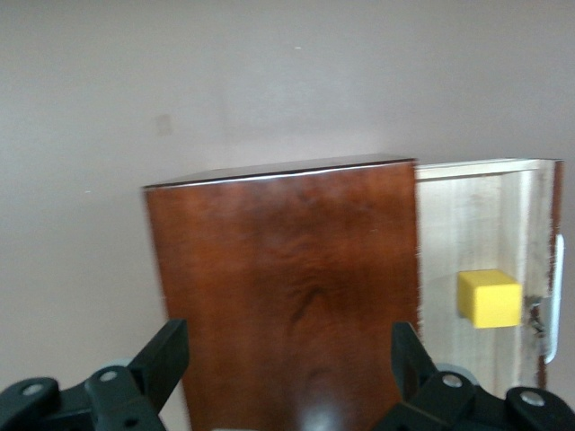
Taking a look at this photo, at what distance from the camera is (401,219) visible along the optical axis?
12.63 inches

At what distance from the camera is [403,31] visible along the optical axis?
0.477 metres

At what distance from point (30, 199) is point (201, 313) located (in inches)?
16.29

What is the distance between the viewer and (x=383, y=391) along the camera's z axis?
357 millimetres

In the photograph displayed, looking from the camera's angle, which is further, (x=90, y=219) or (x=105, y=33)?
(x=90, y=219)

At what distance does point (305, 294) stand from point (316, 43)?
1.161 ft

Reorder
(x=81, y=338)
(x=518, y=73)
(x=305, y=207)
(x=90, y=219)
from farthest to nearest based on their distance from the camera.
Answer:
1. (x=81, y=338)
2. (x=90, y=219)
3. (x=518, y=73)
4. (x=305, y=207)

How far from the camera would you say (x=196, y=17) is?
49.1 centimetres

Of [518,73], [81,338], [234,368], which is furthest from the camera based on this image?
[81,338]

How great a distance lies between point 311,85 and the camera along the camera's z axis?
49.9 centimetres

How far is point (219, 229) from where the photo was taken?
334 mm

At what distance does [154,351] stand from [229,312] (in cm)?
22.8

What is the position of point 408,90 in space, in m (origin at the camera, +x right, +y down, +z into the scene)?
(0.167, -0.183, 0.491)

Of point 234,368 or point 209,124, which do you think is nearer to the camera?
point 234,368

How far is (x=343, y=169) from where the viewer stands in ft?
1.036

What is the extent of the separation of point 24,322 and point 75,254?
167 millimetres

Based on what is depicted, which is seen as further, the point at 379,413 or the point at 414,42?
the point at 414,42

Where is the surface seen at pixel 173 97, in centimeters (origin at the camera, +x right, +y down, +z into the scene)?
(-17.3, -18.1, 51.5)

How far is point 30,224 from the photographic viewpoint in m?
0.571

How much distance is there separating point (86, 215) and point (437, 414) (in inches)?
23.67

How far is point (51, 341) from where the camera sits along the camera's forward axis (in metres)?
0.611

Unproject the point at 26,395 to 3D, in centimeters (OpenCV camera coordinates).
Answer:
(-7.6, 5.1, 10.0)

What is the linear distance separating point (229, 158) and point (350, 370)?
0.339 metres
